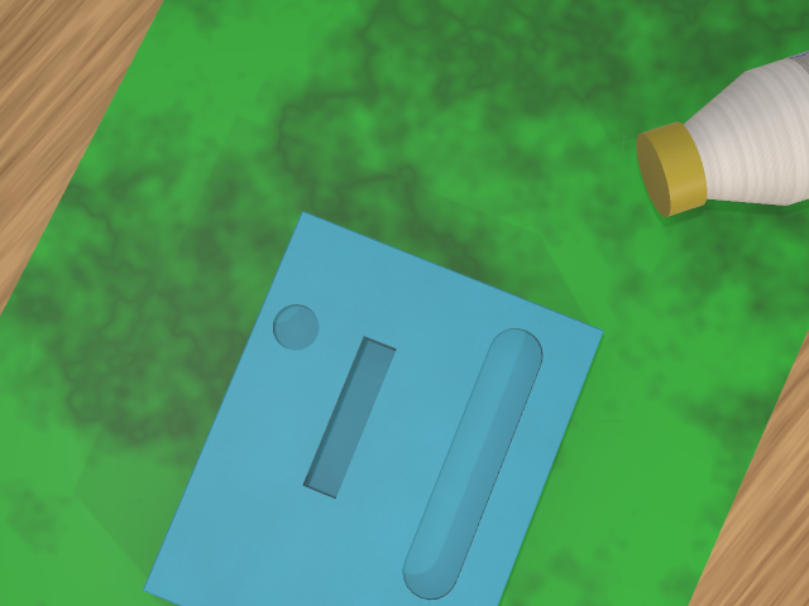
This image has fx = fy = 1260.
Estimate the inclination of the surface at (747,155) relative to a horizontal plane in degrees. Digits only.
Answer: 30
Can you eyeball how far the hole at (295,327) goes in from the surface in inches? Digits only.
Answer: 0.2
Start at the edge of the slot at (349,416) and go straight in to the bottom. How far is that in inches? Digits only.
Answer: 0.5
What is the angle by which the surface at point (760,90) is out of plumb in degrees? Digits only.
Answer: 49
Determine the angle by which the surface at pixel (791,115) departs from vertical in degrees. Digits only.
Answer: 88
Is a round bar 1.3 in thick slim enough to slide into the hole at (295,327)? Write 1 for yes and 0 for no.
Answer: 0
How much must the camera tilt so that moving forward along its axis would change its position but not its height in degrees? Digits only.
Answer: 83
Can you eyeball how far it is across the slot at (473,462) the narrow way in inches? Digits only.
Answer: 0.7
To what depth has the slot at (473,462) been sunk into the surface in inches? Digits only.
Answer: 0.2
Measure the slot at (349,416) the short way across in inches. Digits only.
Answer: 0.5
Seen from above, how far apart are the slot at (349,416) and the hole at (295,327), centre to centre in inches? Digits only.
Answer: 1.4
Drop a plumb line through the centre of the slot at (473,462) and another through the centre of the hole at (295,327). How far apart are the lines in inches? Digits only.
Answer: 3.0
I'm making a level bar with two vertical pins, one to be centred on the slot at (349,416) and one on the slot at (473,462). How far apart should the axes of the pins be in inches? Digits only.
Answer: 1.7
